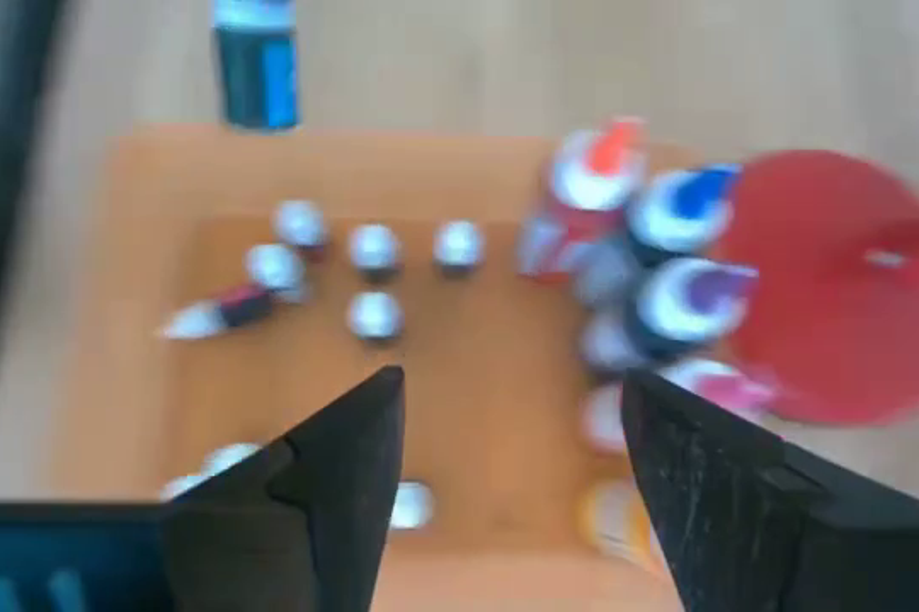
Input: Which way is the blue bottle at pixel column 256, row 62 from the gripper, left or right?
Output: Left
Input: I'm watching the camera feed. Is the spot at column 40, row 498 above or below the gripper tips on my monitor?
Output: Below
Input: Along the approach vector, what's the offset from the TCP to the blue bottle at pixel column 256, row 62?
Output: Approximately 4 centimetres
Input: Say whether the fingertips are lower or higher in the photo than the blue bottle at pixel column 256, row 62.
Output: Lower
